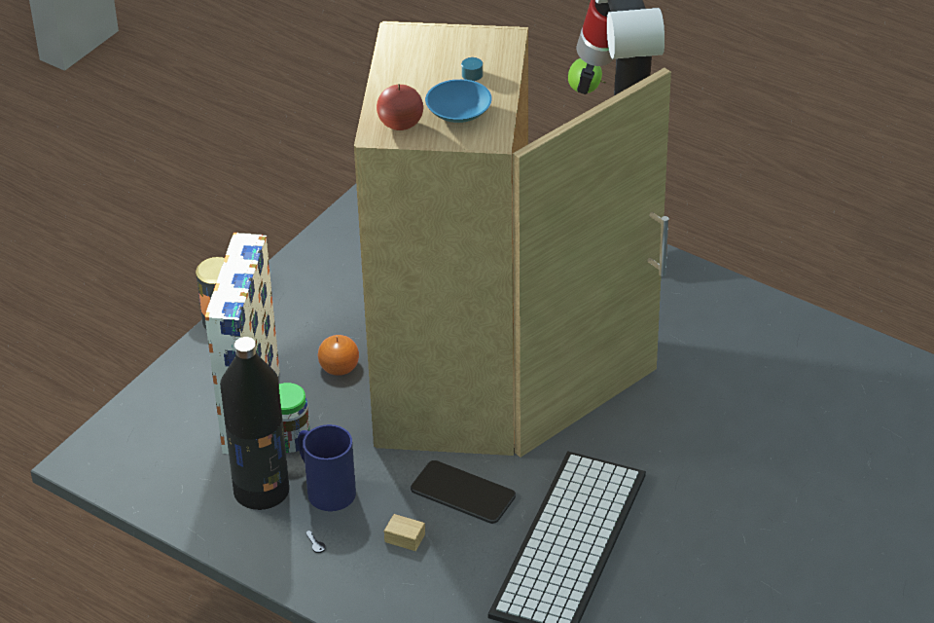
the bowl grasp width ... 0.1 m
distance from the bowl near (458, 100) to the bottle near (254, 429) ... 0.6 m
